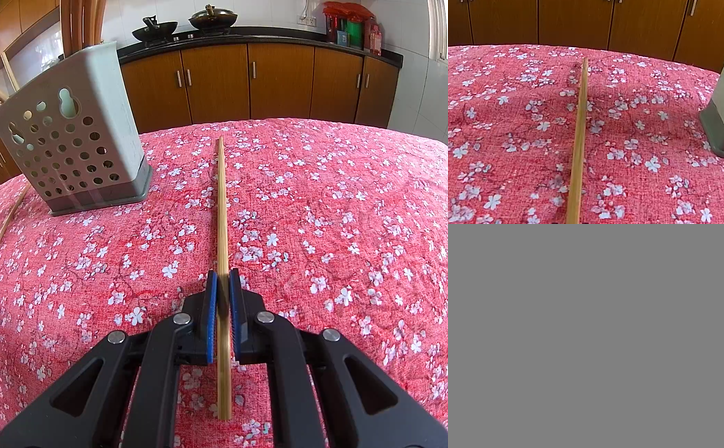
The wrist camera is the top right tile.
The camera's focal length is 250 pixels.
Which is further off, the spot at pixel x=628, y=28 or the bamboo chopstick @ x=577, y=166?
[A] the bamboo chopstick @ x=577, y=166 [B] the spot at pixel x=628, y=28

[B]

Depth of the spot at pixel x=587, y=156 from the viewer?
[A] 16.0 cm [B] 24.3 cm

[A]

The spot at pixel x=608, y=110: less than 46 cm from camera?
[A] No [B] Yes

[B]

The spot at pixel x=694, y=123 or the spot at pixel x=580, y=127, farther from camera?
[A] the spot at pixel x=580, y=127 [B] the spot at pixel x=694, y=123

[B]

Report the depth value at the spot at pixel x=461, y=158.
[A] 14.7 cm [B] 1.7 cm [C] 7.2 cm [D] 3.5 cm

[A]

Depth estimate for the spot at pixel x=616, y=193, please.
[A] 3.9 cm [B] 7.4 cm [C] 2.1 cm [D] 14.1 cm

[D]

